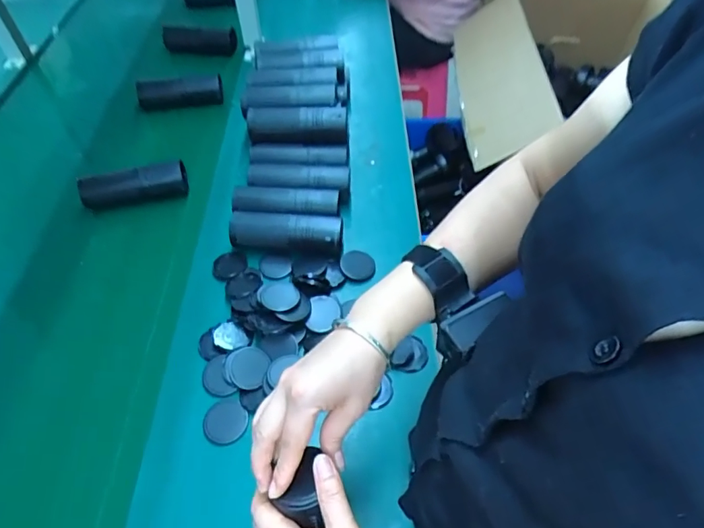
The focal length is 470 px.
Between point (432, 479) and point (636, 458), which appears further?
point (432, 479)

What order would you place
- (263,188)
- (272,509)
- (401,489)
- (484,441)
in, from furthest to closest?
(263,188) > (401,489) > (272,509) > (484,441)

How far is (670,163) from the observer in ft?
0.619

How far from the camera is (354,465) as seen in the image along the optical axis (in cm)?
52.4

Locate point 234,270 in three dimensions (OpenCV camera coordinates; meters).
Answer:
(-0.171, 0.009, 0.674)

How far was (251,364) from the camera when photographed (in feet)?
1.876

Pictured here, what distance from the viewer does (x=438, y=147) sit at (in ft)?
5.017

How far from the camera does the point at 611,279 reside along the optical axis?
0.187 meters

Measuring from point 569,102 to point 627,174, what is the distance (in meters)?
1.371

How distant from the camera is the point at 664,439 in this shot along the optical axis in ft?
0.495

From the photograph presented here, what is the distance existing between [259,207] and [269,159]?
0.377 feet

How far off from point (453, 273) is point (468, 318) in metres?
0.038

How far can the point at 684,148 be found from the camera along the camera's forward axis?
0.613 ft

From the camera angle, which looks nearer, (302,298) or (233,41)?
(302,298)

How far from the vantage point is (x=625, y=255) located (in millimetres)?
186

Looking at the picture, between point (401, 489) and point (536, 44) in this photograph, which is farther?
point (536, 44)

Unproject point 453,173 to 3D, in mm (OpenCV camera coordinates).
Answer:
(328, -294, 1514)

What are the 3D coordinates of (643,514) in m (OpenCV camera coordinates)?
(0.090, 0.077, 0.144)

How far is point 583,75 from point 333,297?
1.268 meters

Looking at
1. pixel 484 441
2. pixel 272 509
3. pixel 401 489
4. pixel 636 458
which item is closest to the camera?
pixel 636 458

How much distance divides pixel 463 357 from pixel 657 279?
7.64 inches

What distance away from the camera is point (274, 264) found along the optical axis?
0.692m
